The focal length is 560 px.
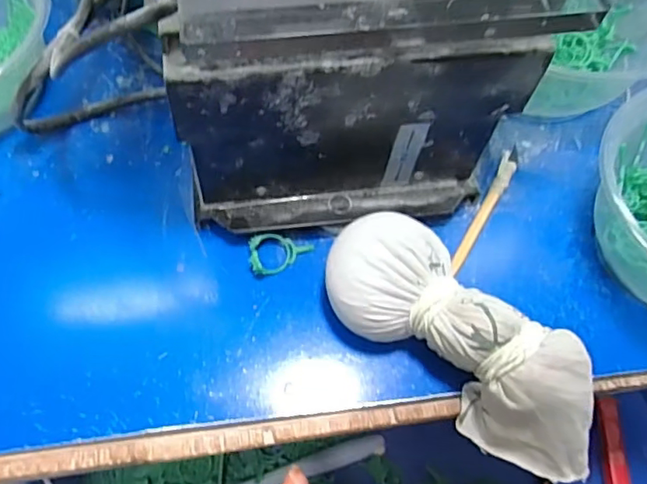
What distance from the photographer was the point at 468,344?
247mm

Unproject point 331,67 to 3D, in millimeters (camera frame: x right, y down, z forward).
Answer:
(3, -68, 221)

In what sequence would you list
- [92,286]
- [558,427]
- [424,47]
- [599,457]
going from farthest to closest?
[599,457] > [92,286] > [558,427] > [424,47]

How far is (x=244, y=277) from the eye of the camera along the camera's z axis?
0.30 metres

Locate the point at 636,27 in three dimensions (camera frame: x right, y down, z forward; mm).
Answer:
(193, -133, 365)

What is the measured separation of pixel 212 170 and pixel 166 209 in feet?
0.19

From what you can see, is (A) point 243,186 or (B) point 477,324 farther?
(A) point 243,186

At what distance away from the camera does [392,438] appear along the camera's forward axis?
0.40m

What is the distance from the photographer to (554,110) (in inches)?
14.06

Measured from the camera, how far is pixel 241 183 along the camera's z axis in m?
0.29

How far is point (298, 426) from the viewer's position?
266mm

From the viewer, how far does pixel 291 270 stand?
300 millimetres

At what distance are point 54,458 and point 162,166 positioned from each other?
16.9 cm

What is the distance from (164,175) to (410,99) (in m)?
0.16

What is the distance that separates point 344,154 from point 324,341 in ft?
0.31

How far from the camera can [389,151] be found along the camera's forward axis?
285mm

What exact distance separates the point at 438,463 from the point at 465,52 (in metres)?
0.28

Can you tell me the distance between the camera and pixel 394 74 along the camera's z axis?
0.23 metres

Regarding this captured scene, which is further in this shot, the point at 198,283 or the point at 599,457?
the point at 599,457

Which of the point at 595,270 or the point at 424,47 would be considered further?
the point at 595,270

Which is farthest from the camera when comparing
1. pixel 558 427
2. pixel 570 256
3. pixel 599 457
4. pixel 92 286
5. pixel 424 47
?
pixel 599 457

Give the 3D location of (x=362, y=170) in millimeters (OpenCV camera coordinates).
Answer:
(20, -38, 298)

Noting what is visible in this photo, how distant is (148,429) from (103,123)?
19.2 cm
